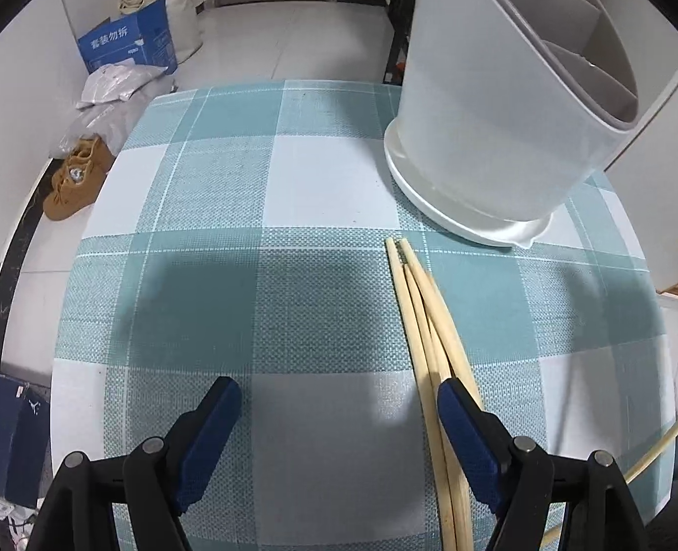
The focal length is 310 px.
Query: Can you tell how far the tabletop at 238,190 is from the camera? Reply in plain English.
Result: About 6.1 inches from the camera.
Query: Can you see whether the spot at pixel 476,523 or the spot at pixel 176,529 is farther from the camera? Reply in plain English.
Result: the spot at pixel 476,523
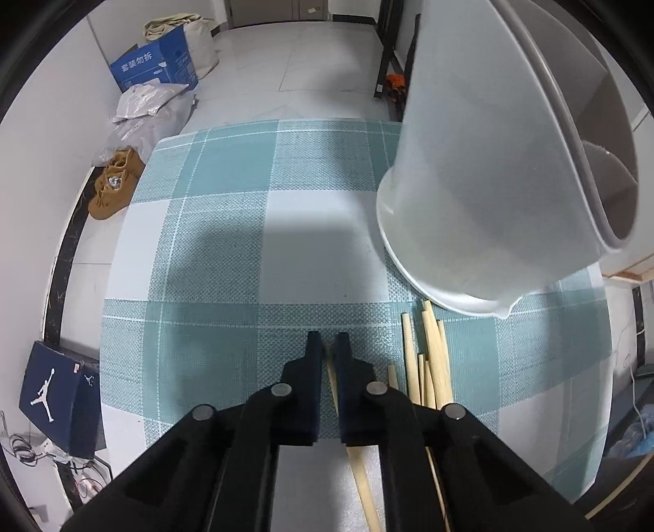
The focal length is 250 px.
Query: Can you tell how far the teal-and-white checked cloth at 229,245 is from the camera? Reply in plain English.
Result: About 5.5 inches from the camera.
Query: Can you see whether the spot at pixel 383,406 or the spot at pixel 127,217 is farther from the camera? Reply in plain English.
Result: the spot at pixel 127,217
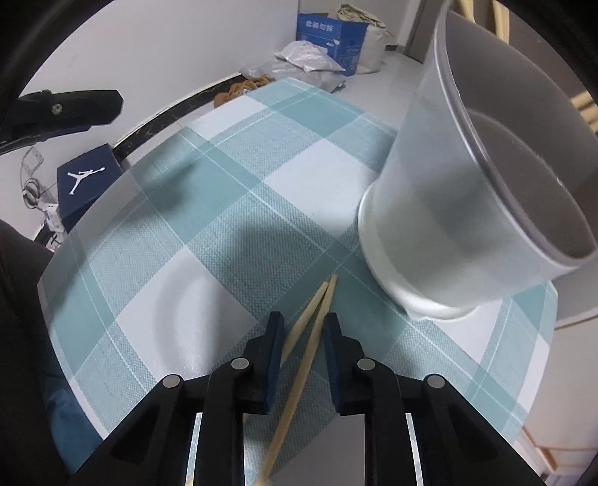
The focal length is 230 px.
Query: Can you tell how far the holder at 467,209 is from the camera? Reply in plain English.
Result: About 2.2 inches from the camera.
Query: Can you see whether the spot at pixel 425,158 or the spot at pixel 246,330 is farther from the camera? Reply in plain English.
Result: the spot at pixel 246,330
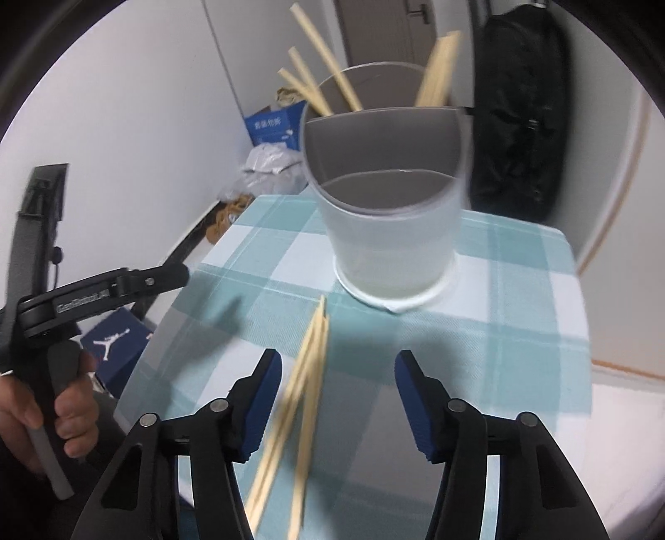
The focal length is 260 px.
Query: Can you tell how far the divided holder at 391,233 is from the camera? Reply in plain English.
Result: About 5.6 inches from the camera.
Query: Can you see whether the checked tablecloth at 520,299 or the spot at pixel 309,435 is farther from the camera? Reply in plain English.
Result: the checked tablecloth at 520,299
